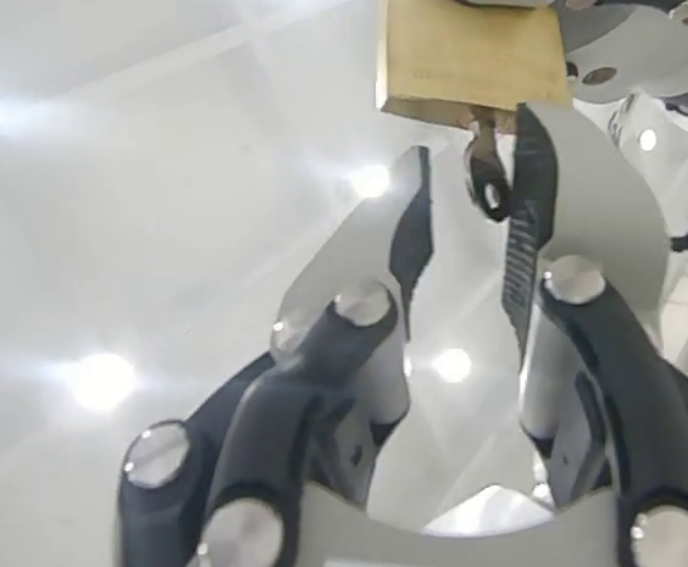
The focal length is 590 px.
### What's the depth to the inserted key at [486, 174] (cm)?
13.6

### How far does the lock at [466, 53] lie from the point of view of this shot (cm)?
13.6

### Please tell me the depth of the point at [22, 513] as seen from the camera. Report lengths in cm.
288.9

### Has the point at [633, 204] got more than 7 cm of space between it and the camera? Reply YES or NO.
YES

